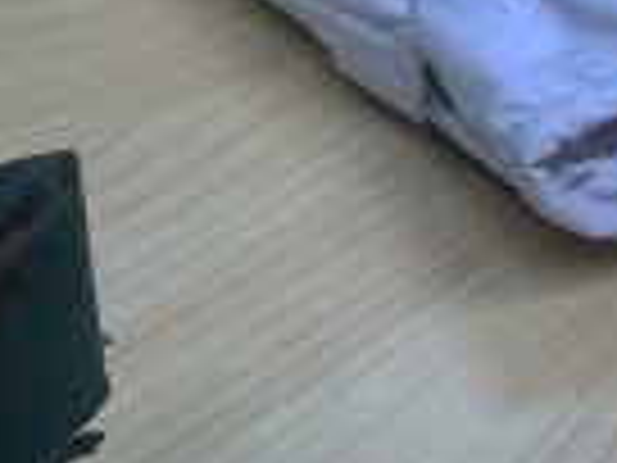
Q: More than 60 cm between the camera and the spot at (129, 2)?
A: nope
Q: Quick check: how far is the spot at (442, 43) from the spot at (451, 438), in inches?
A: The distance is about 2.8 in.
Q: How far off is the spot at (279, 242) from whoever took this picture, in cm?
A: Roughly 18.7 cm from the viewpoint.
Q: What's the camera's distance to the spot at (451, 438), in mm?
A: Close to 153 mm.
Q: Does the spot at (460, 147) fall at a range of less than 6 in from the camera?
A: nope
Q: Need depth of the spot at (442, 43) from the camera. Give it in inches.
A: Roughly 7.1 in.
